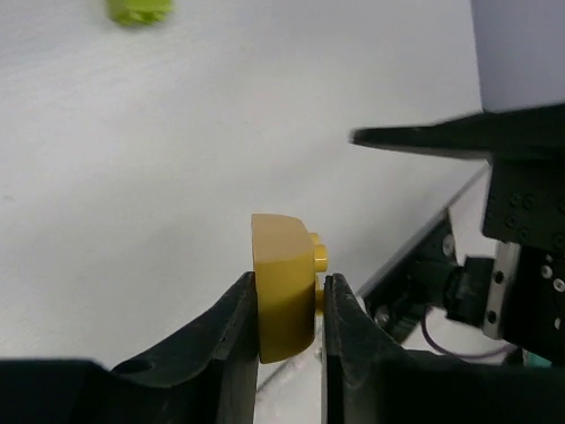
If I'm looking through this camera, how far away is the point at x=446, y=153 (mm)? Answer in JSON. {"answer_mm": 177}
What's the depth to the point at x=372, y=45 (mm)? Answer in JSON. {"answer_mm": 473}
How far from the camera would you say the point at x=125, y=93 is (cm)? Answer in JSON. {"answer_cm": 30.8}
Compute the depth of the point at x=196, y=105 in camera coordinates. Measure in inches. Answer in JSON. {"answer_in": 13.6}
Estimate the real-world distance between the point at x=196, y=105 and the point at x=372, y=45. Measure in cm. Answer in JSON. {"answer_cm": 22.8}
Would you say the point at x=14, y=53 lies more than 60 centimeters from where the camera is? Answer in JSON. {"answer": false}
